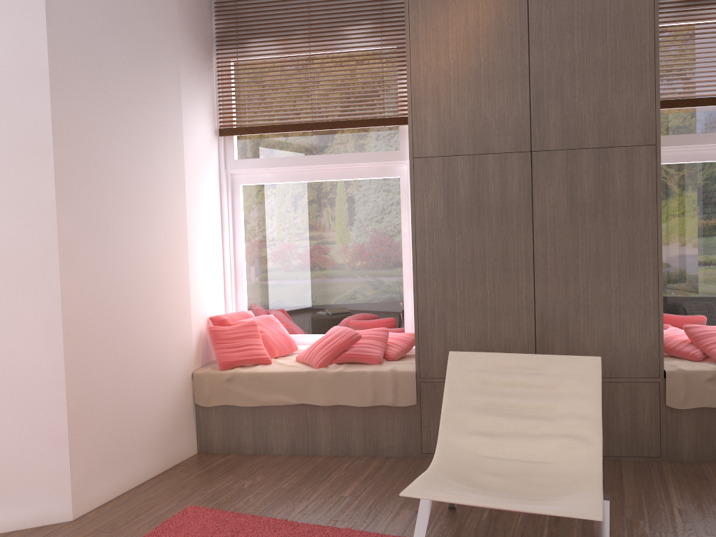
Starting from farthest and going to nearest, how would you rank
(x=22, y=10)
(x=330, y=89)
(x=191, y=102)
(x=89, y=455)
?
(x=330, y=89), (x=191, y=102), (x=89, y=455), (x=22, y=10)

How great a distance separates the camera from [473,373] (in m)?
2.93

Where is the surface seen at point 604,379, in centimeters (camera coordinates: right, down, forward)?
(142, 64, 357)

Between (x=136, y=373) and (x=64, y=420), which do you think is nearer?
(x=64, y=420)

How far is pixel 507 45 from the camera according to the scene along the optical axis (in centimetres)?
357

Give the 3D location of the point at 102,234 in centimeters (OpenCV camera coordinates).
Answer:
(-133, -18, 324)

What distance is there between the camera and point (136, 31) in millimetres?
3505

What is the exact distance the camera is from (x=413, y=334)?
4260 millimetres

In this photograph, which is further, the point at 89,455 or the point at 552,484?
the point at 89,455

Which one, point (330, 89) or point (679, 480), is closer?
point (679, 480)

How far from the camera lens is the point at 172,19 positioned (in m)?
3.80

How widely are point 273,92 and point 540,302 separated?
2.32m

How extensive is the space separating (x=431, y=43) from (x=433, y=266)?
1.31 metres

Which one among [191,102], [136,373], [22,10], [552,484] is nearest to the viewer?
[552,484]

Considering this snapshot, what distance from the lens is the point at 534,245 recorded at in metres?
3.59

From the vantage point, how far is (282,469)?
3.62 m

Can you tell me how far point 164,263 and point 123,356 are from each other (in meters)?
0.62

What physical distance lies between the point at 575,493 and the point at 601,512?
30 cm

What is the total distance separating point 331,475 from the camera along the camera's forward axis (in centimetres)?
351

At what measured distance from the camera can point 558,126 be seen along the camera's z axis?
11.6ft

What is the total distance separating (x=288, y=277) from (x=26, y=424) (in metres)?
2.05

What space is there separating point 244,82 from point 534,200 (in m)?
2.20

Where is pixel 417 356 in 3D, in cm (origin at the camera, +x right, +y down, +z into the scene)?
(35, 53, 372)
